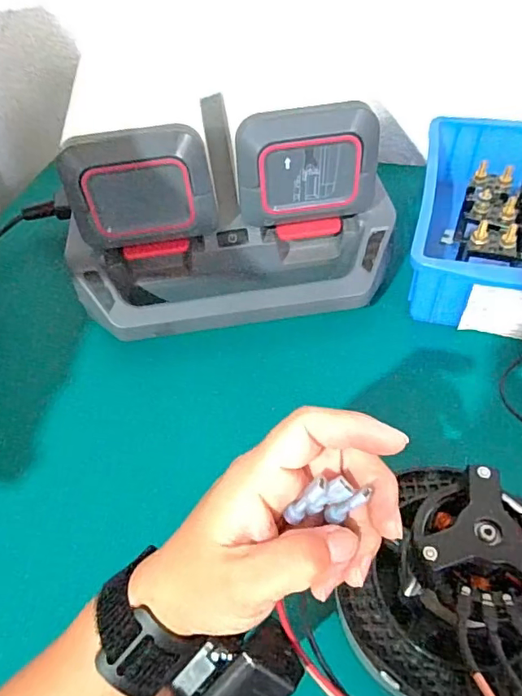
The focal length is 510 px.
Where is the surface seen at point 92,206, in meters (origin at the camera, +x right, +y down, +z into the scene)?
(-0.128, -0.108, 0.388)

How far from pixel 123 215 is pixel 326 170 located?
16.2 centimetres

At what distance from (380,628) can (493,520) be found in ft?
0.291

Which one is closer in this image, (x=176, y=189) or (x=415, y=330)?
(x=176, y=189)

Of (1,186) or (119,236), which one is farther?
(1,186)

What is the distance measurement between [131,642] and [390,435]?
0.471ft

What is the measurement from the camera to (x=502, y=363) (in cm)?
41.8

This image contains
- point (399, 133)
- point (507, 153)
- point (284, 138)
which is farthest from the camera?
point (399, 133)

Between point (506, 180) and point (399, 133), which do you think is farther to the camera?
point (399, 133)

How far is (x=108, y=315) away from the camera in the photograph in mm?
420

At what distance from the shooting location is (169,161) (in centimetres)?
37.0

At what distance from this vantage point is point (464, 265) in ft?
1.305

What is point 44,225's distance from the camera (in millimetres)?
542

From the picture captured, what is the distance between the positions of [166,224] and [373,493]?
0.923 feet

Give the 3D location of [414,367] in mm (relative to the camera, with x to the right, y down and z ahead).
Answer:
(129, 17, 428)

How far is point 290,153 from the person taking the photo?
1.254 ft

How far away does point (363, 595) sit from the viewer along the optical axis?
278mm

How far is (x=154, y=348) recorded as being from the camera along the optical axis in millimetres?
468

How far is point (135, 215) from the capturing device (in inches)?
15.77

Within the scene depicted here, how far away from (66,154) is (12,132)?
448 mm

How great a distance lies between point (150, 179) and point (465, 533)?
0.315 metres

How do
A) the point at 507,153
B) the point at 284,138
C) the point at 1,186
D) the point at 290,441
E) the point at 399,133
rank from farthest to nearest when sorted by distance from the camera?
the point at 1,186 → the point at 399,133 → the point at 507,153 → the point at 284,138 → the point at 290,441

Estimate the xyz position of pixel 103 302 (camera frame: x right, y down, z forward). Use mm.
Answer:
(-129, -37, 419)
